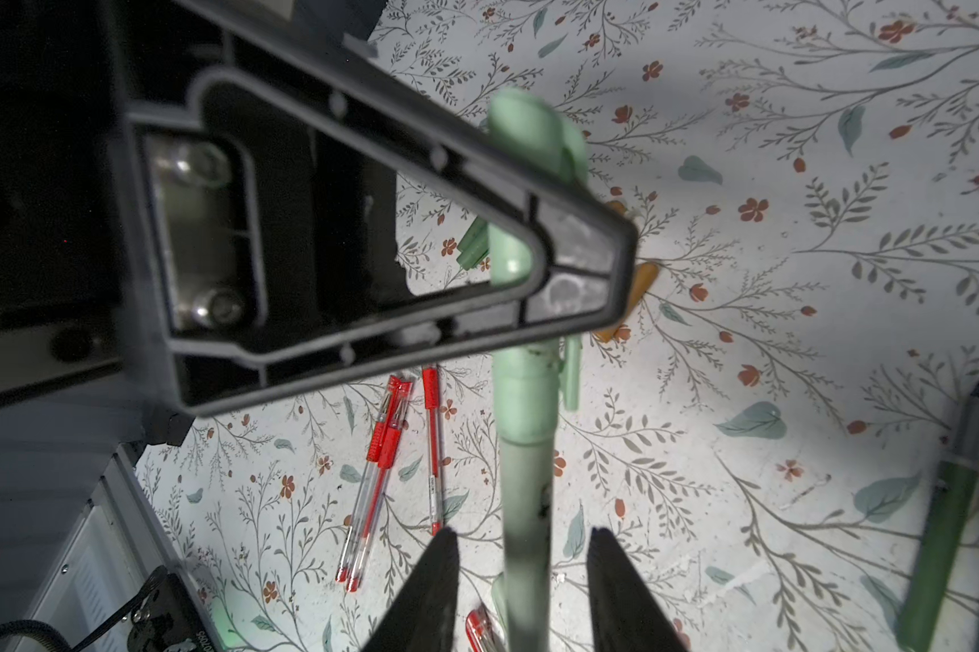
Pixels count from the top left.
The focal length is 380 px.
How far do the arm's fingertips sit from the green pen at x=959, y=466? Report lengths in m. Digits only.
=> 0.207
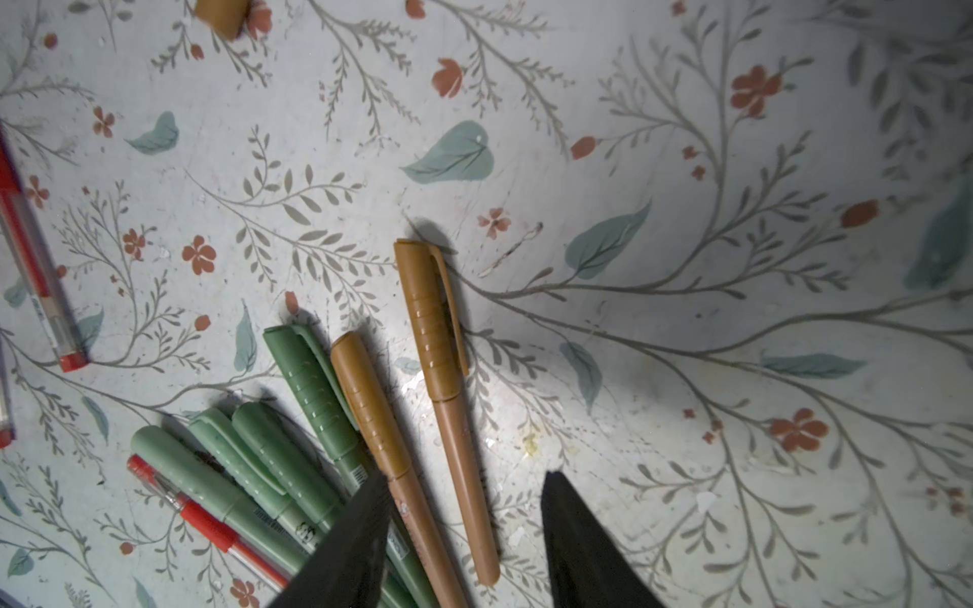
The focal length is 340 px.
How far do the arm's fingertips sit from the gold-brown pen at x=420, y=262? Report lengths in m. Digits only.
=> 0.070
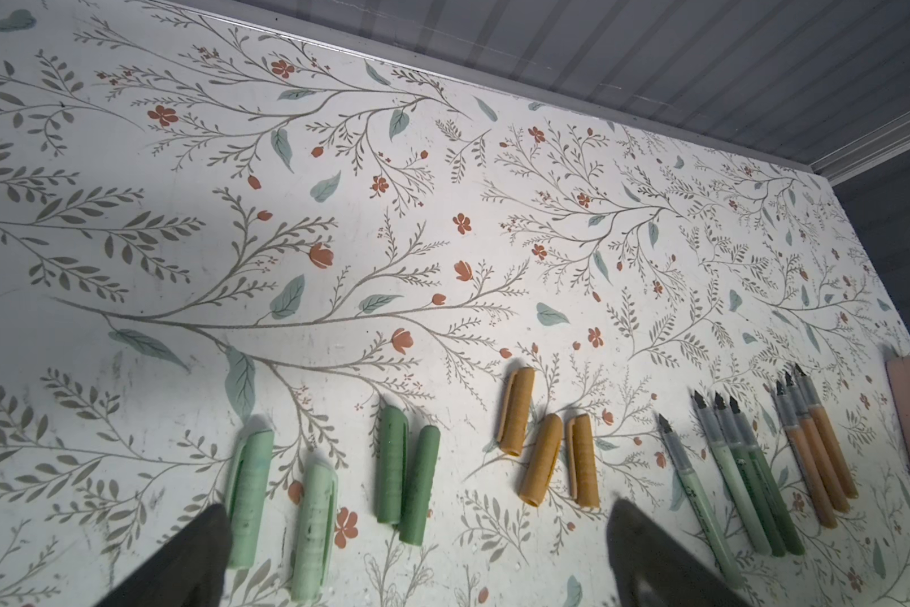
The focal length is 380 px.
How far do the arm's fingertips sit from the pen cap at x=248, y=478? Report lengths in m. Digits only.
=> 0.125
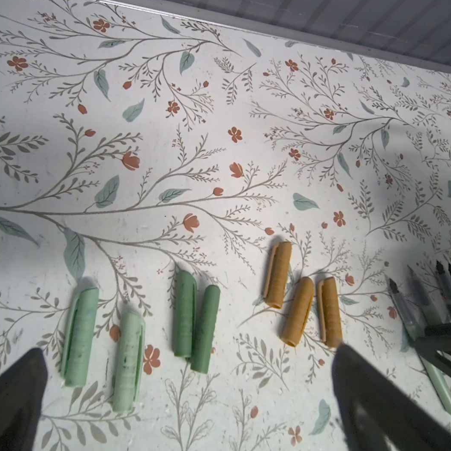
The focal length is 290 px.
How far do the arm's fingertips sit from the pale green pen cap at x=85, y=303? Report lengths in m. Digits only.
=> 0.127
